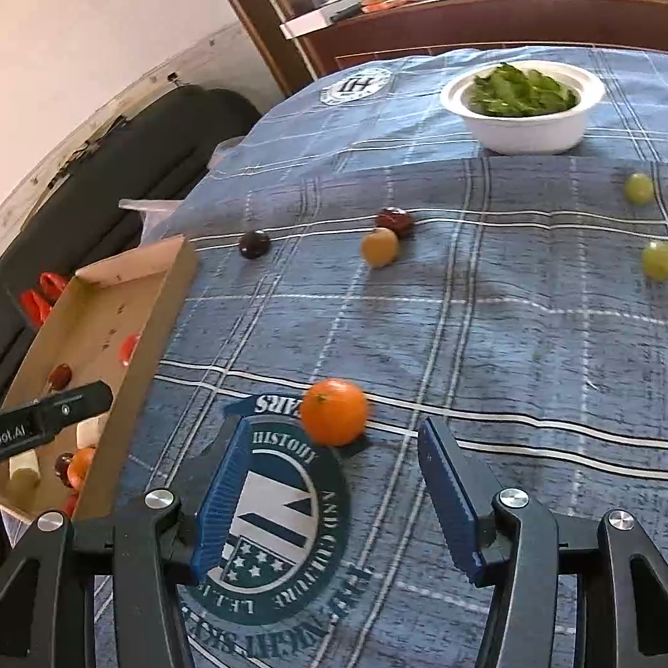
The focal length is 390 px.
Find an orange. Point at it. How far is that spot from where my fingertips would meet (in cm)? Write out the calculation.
Where the fingertips would meet: pixel (333, 430), depth ≈ 12.9 cm
Orange: pixel (336, 408), depth ≈ 18.2 cm
Forward = object depth − fingertip depth = 18.2 − 12.9 = 5.3 cm
Right of the fingertips ≈ 0.2 cm
Down from the fingertips ≈ 0.4 cm
Distance = √(forward² + right² + down²) = √(5.3² + 0.2² + 0.4²) = 5.3 cm
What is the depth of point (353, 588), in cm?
14.5
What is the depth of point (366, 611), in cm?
13.6
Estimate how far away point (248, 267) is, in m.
0.342
